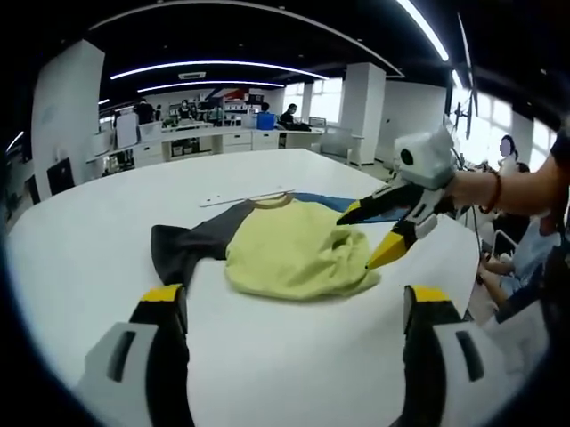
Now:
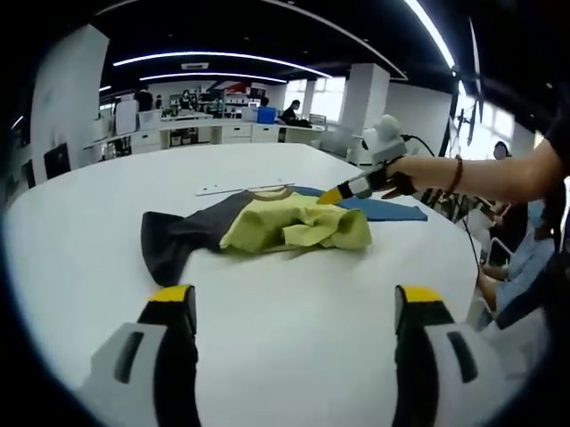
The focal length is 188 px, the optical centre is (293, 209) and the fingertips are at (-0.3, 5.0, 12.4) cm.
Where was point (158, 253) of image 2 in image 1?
[166, 264]
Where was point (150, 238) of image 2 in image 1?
[159, 250]
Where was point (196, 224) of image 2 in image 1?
[201, 235]
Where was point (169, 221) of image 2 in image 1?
[176, 233]
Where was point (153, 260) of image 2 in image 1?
[164, 270]
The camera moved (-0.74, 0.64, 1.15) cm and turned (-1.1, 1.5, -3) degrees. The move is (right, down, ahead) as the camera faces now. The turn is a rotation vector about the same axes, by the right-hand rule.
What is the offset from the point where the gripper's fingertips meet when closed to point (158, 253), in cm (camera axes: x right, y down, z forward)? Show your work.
Same point in image 1: (166, 264)
Lens distortion: too large to triangulate
Depth ≈ 21.7 cm
Right of the camera ≈ -19.8 cm
Down from the camera ≈ 6.5 cm
Offset = (right, down, depth) - fingertips = (-19.8, 6.5, 21.7) - (-0.3, 5.0, 12.4) = (-19.5, 1.5, 9.3) cm
Between the fingers? no
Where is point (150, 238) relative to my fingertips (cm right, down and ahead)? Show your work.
Same point in image 1: (159, 250)
Lens distortion: too large to triangulate
Depth ≈ 22.8 cm
Right of the camera ≈ -22.4 cm
Down from the camera ≈ 4.5 cm
Offset = (right, down, depth) - fingertips = (-22.4, 4.5, 22.8) - (-0.3, 5.0, 12.4) = (-22.1, -0.5, 10.4) cm
Between the fingers? no
